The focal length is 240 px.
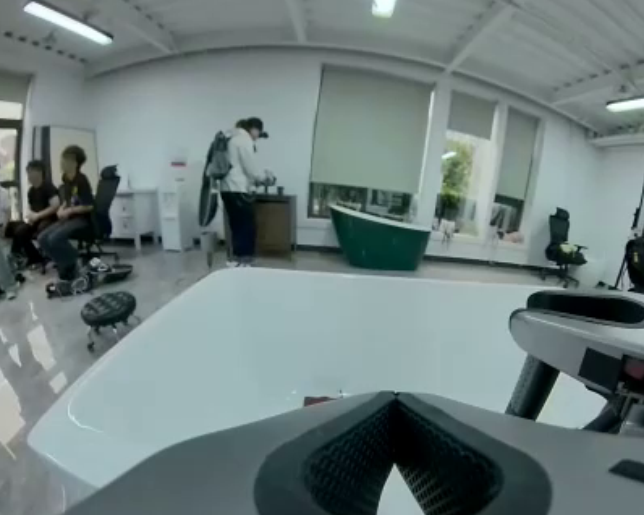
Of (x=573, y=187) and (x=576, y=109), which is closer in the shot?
(x=576, y=109)

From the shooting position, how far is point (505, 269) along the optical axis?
310.7 cm

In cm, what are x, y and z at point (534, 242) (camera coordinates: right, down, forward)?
(350.3, -32.0, 307.3)

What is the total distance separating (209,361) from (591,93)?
442.2 centimetres

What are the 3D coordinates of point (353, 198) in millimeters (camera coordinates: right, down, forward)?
(430, -853, 3463)

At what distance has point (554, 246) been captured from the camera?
2.61 meters

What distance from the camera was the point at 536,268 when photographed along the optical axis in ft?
10.41

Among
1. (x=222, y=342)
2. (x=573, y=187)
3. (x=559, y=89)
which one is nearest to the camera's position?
(x=222, y=342)

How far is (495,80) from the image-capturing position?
7.905 ft

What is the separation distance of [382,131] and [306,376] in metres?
3.35

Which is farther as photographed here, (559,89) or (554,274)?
(554,274)

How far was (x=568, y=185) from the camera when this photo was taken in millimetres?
2735

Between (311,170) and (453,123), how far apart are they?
7.086 ft

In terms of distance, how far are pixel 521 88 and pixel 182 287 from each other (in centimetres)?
483.9

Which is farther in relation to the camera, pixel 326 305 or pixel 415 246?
pixel 415 246

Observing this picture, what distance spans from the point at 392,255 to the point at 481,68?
2.91m

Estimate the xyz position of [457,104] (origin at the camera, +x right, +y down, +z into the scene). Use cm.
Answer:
(180.5, -228.8, 285.6)

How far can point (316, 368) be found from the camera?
0.68 metres

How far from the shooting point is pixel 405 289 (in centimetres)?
80.1

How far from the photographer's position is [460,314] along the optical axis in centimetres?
71.6

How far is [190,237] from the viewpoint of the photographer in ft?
11.07

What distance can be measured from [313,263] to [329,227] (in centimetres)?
74.9

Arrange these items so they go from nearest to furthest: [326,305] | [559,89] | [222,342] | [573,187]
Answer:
[222,342], [326,305], [559,89], [573,187]
